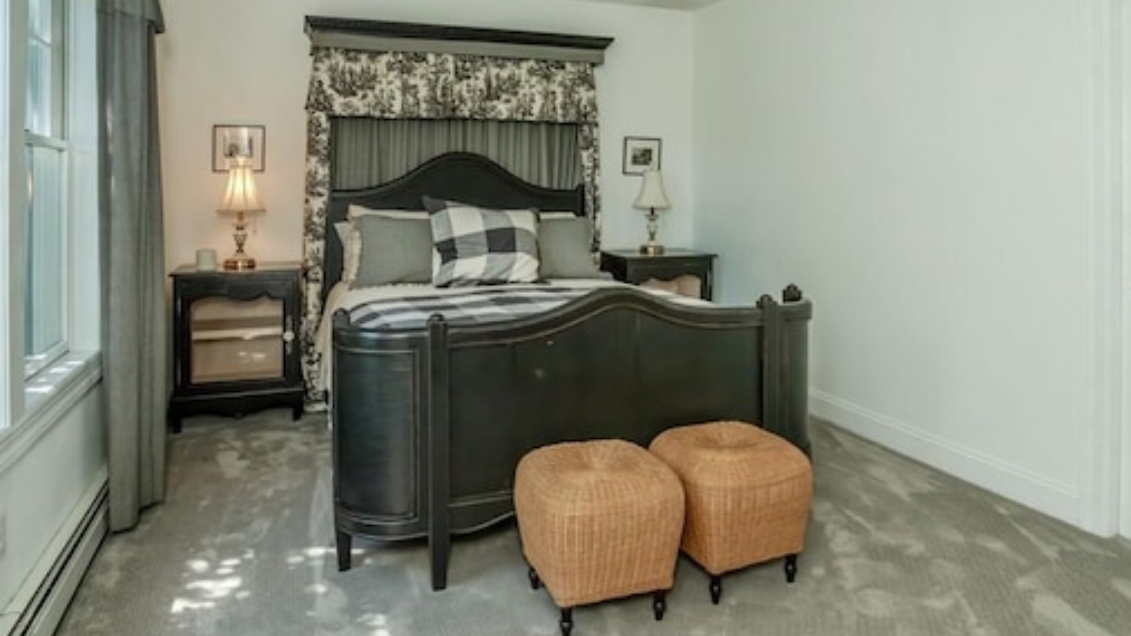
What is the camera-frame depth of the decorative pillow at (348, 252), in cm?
470.5
